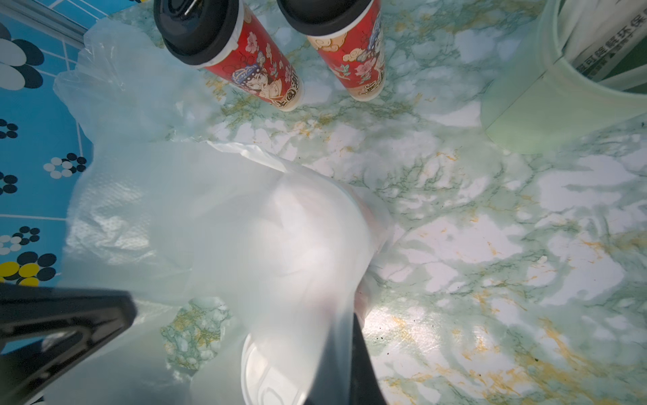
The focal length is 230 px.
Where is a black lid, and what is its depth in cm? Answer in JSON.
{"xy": [196, 24], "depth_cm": 19.8}
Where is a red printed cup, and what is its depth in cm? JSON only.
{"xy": [241, 55], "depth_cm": 23.6}
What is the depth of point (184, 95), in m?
0.432
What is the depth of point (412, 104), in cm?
31.4
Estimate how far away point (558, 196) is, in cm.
26.5
